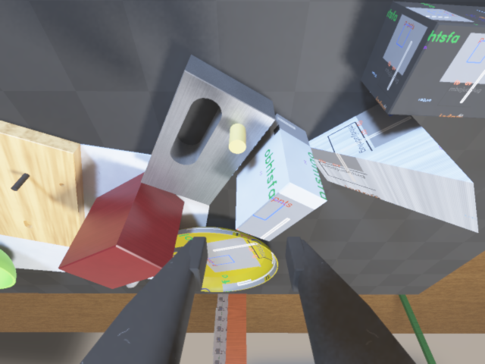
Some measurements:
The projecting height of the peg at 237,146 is 1.9 centimeters.
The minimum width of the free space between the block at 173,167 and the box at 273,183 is 0.6 centimeters.
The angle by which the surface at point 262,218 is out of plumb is 90°.
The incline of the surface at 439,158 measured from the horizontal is 90°.
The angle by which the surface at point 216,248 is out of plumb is 90°.
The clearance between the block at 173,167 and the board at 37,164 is 5.9 centimeters.
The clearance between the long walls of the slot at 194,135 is 2.2 centimeters.
